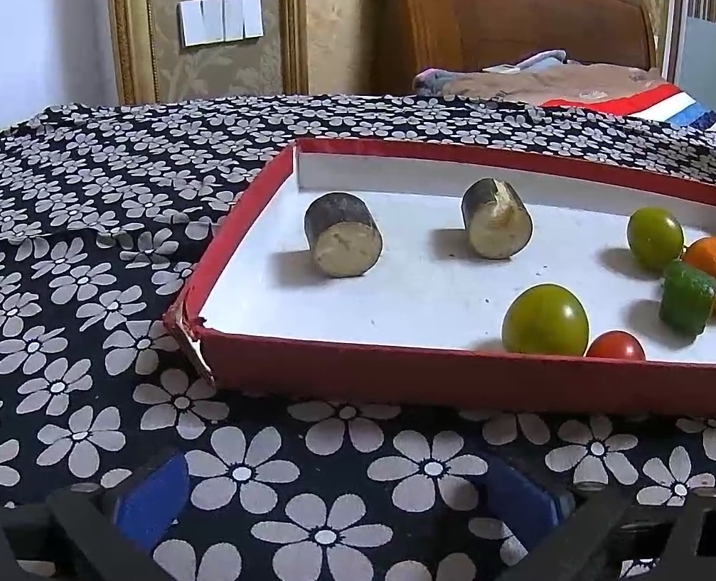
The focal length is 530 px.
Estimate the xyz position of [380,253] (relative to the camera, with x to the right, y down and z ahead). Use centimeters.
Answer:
(1.1, -1.8, 25.6)

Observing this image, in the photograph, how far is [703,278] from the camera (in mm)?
214

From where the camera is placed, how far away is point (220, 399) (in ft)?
0.628

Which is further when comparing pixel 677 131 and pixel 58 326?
pixel 677 131

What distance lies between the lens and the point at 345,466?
16.9 cm

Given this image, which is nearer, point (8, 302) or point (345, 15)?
point (8, 302)

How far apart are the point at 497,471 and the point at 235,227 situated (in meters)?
0.163

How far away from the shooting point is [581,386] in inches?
6.83

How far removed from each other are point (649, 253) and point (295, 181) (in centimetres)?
21.8

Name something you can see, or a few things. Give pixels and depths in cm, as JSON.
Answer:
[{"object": "red tray", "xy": [522, 378], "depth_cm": 17.3}]

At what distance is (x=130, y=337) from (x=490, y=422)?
0.155 meters

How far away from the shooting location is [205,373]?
18.3cm

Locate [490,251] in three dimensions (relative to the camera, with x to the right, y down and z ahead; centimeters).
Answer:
(6.9, -2.1, 27.2)

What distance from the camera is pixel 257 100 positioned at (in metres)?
0.620

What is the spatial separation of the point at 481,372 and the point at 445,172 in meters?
0.192

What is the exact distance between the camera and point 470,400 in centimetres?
18.4

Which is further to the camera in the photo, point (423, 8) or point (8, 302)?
point (423, 8)

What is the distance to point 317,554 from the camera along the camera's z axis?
13.8 centimetres
